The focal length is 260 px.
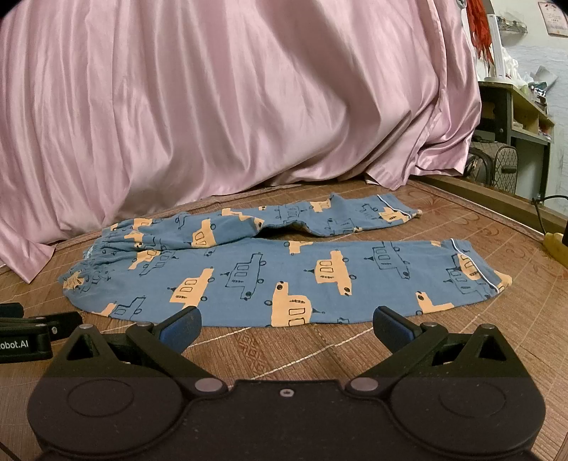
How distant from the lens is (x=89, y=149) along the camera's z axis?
1.466ft

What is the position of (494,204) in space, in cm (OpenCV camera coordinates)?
(48.8, -9.5, 47.7)

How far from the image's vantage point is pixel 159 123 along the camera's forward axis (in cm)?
47.7

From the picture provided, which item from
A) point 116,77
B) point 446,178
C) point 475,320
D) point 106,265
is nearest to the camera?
point 475,320

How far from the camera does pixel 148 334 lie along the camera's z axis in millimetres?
75

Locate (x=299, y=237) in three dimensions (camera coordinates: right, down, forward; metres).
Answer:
(0.017, -0.011, 0.426)

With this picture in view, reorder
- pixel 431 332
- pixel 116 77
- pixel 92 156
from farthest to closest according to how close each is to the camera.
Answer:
pixel 92 156, pixel 116 77, pixel 431 332

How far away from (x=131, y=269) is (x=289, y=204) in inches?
13.36

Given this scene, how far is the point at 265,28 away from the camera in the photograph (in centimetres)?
47.1

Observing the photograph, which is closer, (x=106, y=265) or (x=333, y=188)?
(x=106, y=265)

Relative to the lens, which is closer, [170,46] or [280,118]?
[170,46]

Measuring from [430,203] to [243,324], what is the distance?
496 millimetres

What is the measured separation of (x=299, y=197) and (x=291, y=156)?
107 mm

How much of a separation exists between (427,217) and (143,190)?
2.019 feet

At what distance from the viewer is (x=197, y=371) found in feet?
0.200

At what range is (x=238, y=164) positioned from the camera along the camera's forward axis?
0.606 meters

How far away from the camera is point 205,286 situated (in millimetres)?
312

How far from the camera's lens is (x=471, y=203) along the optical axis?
52.1cm

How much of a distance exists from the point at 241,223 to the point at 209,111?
30.7 centimetres

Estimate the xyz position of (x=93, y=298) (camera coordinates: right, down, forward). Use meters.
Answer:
(-0.266, 0.075, 0.279)

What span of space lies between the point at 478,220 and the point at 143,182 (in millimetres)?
732

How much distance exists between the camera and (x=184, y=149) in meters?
0.539

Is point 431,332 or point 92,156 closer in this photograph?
point 431,332
